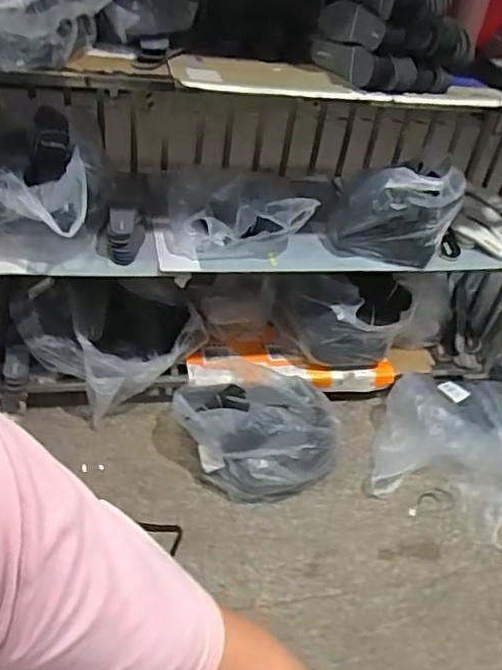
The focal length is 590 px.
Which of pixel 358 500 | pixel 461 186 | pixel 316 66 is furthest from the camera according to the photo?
pixel 358 500

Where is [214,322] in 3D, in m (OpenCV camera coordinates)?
(-0.110, -0.038, 1.787)

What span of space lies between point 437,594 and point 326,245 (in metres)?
0.906

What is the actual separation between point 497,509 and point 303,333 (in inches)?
27.97

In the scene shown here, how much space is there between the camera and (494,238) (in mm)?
1669

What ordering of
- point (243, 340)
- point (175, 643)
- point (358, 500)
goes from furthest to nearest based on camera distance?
1. point (243, 340)
2. point (358, 500)
3. point (175, 643)

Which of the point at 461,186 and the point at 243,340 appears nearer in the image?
the point at 461,186

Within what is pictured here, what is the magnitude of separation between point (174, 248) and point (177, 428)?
0.543m

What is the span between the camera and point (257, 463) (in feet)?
4.955

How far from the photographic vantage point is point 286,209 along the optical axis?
1.414m

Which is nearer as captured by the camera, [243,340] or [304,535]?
[304,535]

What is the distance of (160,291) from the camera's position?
1773 millimetres

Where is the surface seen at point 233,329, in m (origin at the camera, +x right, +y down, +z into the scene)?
(-0.053, -0.017, 1.831)

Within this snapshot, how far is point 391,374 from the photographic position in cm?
187.5

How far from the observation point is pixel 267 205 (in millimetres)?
1449

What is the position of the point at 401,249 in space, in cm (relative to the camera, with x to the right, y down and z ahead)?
(39.0, -22.4, 152.7)

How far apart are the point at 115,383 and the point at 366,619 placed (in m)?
0.844

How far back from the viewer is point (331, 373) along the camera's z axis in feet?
5.878

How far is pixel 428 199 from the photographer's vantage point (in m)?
1.409

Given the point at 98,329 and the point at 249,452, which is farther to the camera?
the point at 98,329

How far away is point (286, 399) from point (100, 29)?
3.432 ft

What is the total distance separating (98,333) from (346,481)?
80.3 centimetres

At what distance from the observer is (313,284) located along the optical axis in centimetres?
176.8
